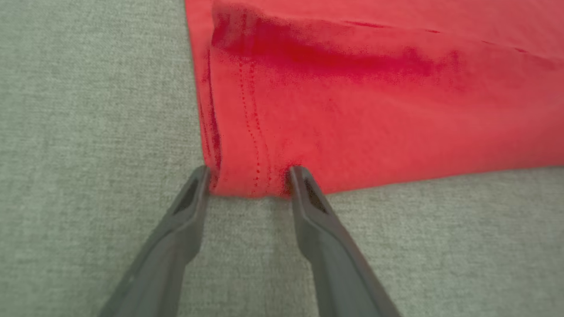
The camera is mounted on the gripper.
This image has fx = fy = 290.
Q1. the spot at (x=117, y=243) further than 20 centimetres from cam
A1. no

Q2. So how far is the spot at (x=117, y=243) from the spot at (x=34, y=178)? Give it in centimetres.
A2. 3.6 centimetres

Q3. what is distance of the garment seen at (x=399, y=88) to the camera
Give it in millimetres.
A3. 138 millimetres

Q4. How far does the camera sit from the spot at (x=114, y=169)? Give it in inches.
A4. 3.6 inches

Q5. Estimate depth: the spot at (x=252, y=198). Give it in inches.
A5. 4.0 inches

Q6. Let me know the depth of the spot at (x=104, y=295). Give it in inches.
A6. 3.1 inches

